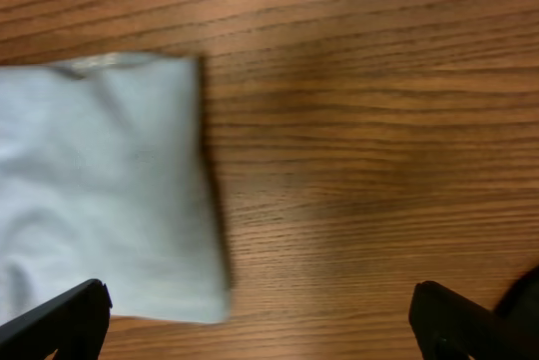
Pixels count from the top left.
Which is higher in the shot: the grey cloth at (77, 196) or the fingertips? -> the grey cloth at (77, 196)
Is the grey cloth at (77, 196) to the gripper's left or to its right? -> left
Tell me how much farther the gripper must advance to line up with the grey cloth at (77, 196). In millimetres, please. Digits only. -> 111
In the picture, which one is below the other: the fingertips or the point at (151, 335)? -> the point at (151, 335)
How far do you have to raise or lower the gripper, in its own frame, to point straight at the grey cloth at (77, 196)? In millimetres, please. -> down by 25
